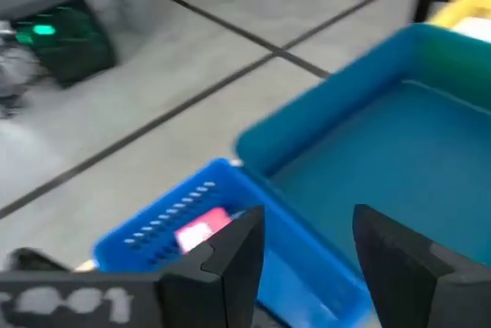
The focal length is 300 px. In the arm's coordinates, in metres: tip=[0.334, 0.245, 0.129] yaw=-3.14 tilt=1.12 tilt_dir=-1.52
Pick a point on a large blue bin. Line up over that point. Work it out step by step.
Large blue bin: pixel (312, 290)
Where the gripper would land: (319, 325)
Gap right in the picture ≈ -0.003 m
Gap up in the picture ≈ 0.022 m
Picture right, in the arm's axes = (cos(yaw), sin(yaw)) = (cos(-3.14), sin(-3.14)) = (-1.000, -0.002)
Picture up, in the arm's axes = (-sin(yaw), cos(yaw)) = (0.002, -1.000)
Move = gap right · picture right + gap up · picture up = -0.003 · (-1.000, -0.002) + 0.022 · (0.002, -1.000) = (0.003, -0.022) m
Target = tip + move = (0.334, 0.245) + (0.003, -0.022) = (0.337, 0.223) m
Distance to move = √(0.003² + (-0.022)²) = 0.022 m
Lined up to begin with (within 0.02 m)? 0.022 ≥ 0.02, so no
